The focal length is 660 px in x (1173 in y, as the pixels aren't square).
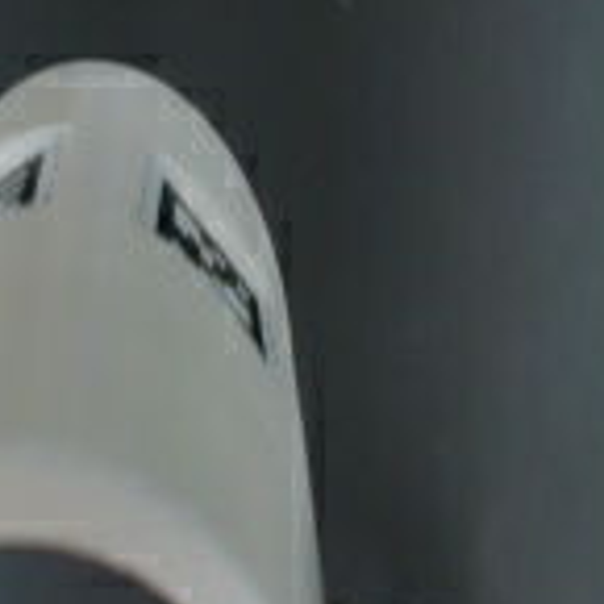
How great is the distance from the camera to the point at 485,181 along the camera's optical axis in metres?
0.219

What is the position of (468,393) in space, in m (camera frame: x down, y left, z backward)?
(0.018, -0.057, -0.229)

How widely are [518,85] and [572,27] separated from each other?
0.019 metres

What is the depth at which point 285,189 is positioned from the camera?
213 mm

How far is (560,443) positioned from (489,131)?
68 mm

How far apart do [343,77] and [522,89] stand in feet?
0.190

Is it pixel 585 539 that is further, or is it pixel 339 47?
pixel 585 539

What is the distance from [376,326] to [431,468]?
35 millimetres

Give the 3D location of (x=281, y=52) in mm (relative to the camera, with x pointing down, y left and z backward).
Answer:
(-44, 7, -207)

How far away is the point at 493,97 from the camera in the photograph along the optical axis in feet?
0.709

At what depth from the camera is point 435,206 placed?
0.219m

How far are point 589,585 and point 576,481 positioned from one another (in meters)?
0.024

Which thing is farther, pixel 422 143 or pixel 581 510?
pixel 581 510

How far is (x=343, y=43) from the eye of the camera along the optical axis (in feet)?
0.684

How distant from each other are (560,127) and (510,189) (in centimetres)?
1.9

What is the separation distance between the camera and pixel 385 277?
0.220 meters

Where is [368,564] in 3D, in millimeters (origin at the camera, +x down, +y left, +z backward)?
(52, -23, -234)

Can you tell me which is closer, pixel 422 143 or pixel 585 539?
pixel 422 143

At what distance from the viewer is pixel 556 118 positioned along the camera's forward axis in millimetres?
219

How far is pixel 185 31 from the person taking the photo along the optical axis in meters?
0.203

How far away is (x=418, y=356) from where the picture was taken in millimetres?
225
